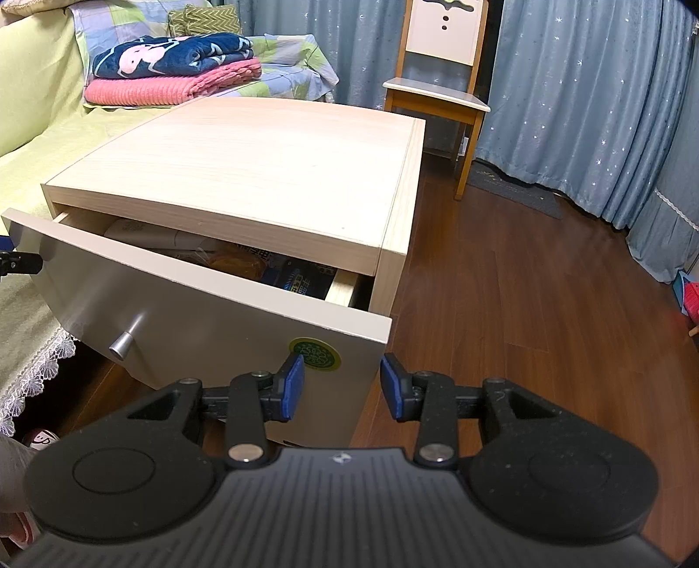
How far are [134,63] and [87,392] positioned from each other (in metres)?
0.900

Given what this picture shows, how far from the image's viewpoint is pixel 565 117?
122.5 cm

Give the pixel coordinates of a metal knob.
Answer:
(125, 340)

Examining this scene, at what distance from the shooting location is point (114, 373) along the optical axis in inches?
22.22

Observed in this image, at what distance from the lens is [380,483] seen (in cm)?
4.7

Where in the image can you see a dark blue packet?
(302, 280)

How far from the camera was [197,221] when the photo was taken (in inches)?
8.46

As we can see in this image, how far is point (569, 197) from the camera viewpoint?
1.514 meters

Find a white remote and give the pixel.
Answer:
(149, 236)

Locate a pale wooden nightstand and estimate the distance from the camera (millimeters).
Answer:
(271, 162), 268 millimeters

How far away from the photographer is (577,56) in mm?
999

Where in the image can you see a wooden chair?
(441, 88)

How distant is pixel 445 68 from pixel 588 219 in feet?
3.583

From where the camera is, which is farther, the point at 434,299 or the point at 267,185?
the point at 434,299

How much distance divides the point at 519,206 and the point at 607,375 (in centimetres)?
91.1

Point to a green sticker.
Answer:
(316, 354)

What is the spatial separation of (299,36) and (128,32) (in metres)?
0.819

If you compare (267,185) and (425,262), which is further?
(425,262)

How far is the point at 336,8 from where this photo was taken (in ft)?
3.991

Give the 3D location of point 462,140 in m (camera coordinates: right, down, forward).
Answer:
(0.608, -0.650, 1.447)

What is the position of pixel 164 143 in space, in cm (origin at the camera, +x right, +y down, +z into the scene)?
(-19.9, -14.3, 30.4)

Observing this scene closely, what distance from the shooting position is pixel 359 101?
4.868 ft

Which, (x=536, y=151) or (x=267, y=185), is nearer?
(x=267, y=185)
